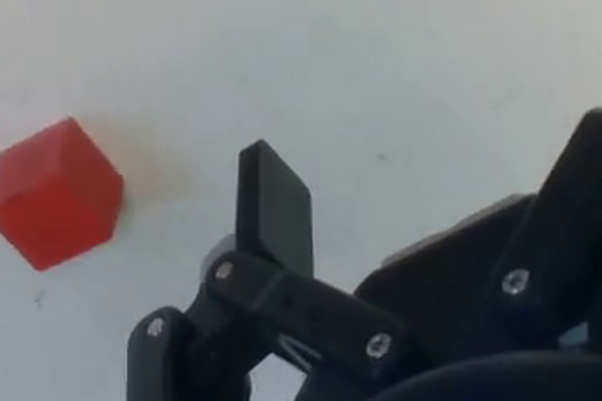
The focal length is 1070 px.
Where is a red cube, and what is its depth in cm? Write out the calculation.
Pixel: (55, 193)
Endpoints: (12, 147), (95, 246)
Apparent size = sqrt((95 - 12)**2 + (246 - 147)**2) = 129 px
True size ~ 7.0 cm
Distance from the camera = focal length * true size / apparent size = 1070 * 7.0 / 129 = 58.1 cm
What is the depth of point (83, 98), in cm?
56.2
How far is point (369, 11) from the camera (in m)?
0.534
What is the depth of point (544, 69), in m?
0.558
